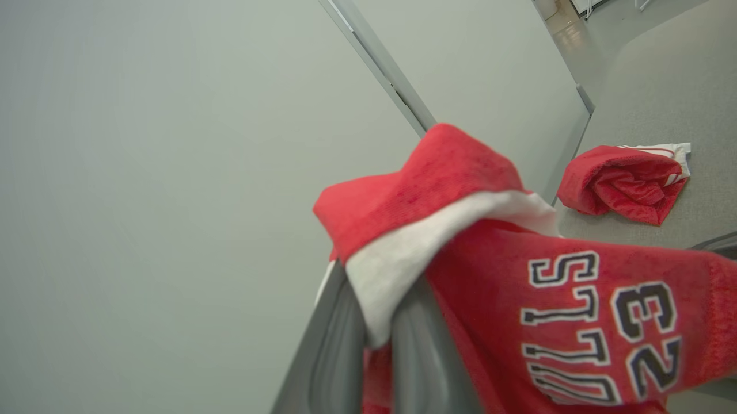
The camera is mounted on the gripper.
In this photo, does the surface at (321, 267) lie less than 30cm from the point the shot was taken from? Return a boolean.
false
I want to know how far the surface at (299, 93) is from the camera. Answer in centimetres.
57.8cm
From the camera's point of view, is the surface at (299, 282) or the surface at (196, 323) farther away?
the surface at (299, 282)
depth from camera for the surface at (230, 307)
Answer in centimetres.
45.9cm
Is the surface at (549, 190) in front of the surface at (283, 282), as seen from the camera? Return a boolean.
false
